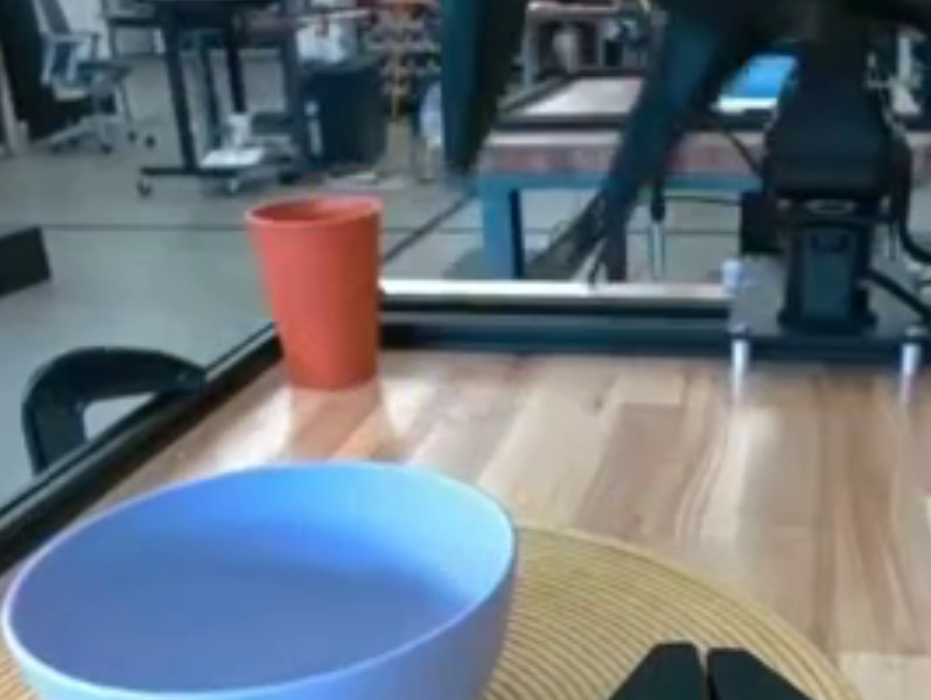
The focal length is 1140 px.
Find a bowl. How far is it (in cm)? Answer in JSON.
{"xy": [267, 628], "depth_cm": 39.8}
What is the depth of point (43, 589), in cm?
34.0
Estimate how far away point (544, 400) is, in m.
0.695
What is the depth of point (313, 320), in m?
0.698
